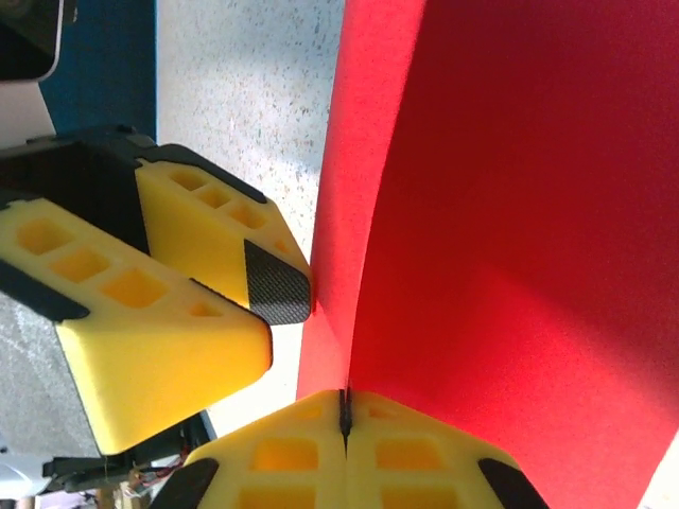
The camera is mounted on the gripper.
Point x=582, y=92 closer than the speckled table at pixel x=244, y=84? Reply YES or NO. YES
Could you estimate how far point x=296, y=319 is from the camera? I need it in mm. 118 mm
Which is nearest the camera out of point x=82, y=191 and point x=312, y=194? Point x=82, y=191
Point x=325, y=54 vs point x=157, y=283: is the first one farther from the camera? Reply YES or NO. YES
